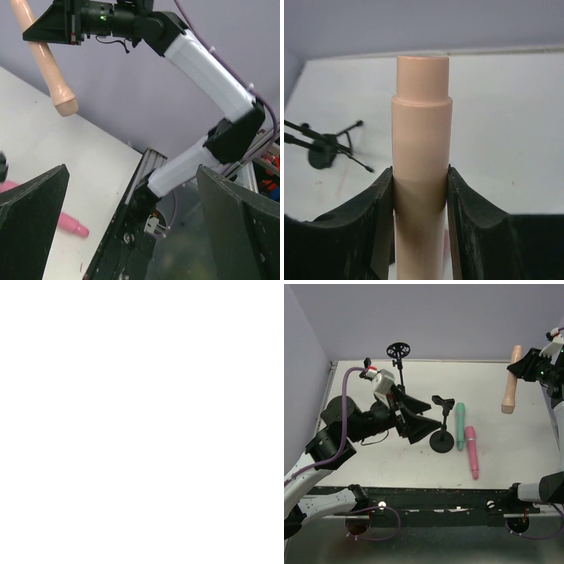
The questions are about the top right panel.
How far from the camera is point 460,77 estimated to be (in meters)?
0.585

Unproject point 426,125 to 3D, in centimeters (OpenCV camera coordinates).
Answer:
(0.1, -0.7, 10.8)

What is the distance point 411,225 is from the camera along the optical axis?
13.1 cm

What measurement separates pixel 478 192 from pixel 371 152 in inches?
12.06

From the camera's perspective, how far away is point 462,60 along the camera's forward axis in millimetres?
599

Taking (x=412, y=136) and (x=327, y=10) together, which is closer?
(x=412, y=136)

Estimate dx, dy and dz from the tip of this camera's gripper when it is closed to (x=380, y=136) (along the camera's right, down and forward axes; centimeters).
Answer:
(-11.6, -2.9, 47.7)

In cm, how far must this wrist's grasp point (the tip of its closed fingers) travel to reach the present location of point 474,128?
39.2

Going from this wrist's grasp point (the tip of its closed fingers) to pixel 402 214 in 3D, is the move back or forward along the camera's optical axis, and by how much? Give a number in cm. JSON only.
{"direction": "back", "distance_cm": 1.9}

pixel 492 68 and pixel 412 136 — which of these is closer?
pixel 412 136

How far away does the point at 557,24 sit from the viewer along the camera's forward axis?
0.464m

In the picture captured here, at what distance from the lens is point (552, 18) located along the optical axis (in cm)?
45.5

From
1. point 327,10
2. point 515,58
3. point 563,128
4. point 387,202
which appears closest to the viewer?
point 387,202

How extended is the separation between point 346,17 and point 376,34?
0.088 m

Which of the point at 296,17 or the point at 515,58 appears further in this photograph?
the point at 296,17

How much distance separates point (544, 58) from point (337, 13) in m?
0.545

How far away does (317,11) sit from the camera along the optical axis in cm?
63.7

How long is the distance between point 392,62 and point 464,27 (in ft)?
0.833

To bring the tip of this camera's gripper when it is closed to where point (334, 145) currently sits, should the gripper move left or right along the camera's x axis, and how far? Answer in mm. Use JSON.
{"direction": "left", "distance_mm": 217}

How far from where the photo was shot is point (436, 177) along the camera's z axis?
121 mm

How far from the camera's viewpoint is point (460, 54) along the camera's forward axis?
2.000 ft

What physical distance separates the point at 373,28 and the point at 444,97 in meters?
0.626

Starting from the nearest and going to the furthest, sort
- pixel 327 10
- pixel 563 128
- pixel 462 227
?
pixel 462 227, pixel 563 128, pixel 327 10

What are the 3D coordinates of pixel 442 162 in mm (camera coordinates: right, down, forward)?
(10, 12, 121)

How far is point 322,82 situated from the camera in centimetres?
81.6

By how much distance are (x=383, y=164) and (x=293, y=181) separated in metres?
0.328

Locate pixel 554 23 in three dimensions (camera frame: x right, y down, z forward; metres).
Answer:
(0.271, -0.243, 0.464)
